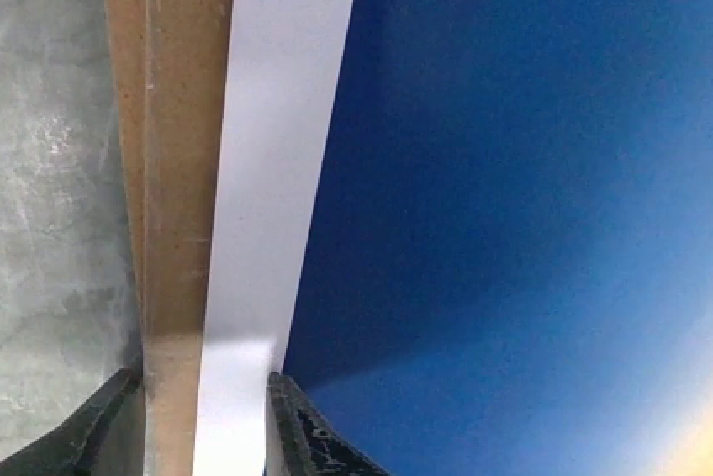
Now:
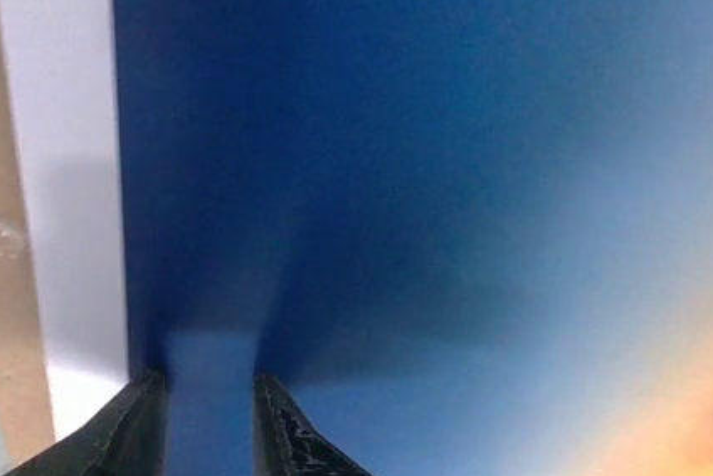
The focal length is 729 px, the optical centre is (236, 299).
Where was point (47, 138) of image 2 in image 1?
[249, 101]
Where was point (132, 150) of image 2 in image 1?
[338, 124]
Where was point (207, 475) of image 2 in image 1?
out of view
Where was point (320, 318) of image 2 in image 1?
moved
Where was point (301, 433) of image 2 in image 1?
on the gripper
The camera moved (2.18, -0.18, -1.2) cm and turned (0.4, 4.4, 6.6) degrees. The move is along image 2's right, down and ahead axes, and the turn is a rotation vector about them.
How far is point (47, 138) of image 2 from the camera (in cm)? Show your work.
In image 1: (249, 101)
Lens distortion: small
With the camera's turn undone = (249, 101) rotated by (-0.4, -4.4, -6.6) degrees = (171, 109)
Disparity in x = 171 − 47 = 124 px
Pixels from centre = 171 − 236 = -65 px
Depth = (focal length × move right − pixels from centre × move ahead) ÷ disparity = (729 × 2.18 − (-65) × (-1.2)) ÷ 124 = (1589.22 − 78) ÷ 124 = 1511.22 ÷ 124 = 12.2 cm
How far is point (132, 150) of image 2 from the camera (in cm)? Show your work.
In image 1: (338, 124)
Lens distortion: small
With the camera's turn undone = (338, 124) rotated by (-0.4, -4.4, -6.6) degrees = (261, 123)
Disparity in x = 261 − 132 = 129 px
Pixels from centre = 261 − 236 = 25 px
Depth = (focal length × move right − pixels from centre × move ahead) ÷ disparity = (729 × 2.18 − 25 × (-1.2)) ÷ 129 = (1589.22 − (-30)) ÷ 129 = 1619.22 ÷ 129 = 12.6 cm
